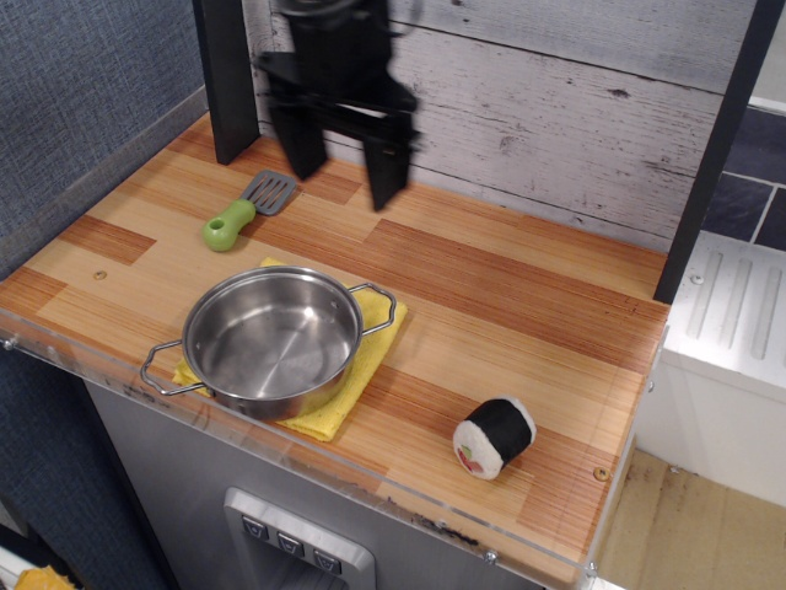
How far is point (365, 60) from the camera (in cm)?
36.8
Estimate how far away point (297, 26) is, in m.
0.347
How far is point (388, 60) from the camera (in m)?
0.382
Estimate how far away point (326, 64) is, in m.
0.353
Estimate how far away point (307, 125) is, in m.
0.418
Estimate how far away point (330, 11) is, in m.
0.329
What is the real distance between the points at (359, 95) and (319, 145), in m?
0.072
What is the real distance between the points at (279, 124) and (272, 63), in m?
0.032
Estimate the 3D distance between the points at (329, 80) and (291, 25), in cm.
3.0
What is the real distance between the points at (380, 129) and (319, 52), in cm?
4.6
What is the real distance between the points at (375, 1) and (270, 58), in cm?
7.0
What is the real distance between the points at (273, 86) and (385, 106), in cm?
7.8
